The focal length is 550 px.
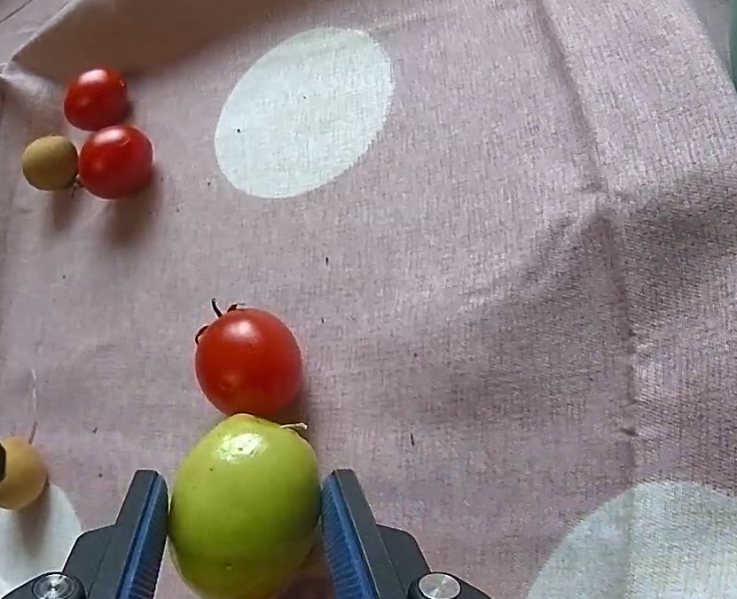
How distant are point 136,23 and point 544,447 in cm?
22.5

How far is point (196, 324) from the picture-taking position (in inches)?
6.47

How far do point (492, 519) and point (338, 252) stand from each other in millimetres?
82

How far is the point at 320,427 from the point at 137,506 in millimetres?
56

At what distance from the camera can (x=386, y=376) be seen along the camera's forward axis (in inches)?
5.34

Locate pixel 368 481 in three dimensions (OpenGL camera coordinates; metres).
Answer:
(0.001, -0.044, -0.129)

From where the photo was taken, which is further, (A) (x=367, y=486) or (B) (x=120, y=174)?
(B) (x=120, y=174)

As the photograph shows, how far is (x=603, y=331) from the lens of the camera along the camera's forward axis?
0.356 feet

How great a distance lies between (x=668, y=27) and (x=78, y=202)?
0.22 metres

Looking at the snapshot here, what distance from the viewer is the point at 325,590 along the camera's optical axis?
12.0 centimetres

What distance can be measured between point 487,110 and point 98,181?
0.14m

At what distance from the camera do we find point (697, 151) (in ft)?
0.32

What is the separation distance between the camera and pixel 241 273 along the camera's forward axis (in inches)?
6.48

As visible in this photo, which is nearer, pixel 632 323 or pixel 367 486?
pixel 632 323

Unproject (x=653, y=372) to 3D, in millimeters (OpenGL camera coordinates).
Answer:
(58, -13, -99)

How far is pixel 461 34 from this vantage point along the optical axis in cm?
15.7

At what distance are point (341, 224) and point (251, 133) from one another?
5.4cm

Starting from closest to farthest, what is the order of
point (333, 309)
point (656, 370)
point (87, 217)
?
point (656, 370)
point (333, 309)
point (87, 217)

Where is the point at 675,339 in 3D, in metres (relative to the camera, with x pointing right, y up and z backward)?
(0.062, -0.006, -0.097)

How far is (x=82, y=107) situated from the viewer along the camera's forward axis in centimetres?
19.9

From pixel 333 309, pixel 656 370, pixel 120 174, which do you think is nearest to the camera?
pixel 656 370

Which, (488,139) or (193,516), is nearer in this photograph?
(193,516)

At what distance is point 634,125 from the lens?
10.9cm
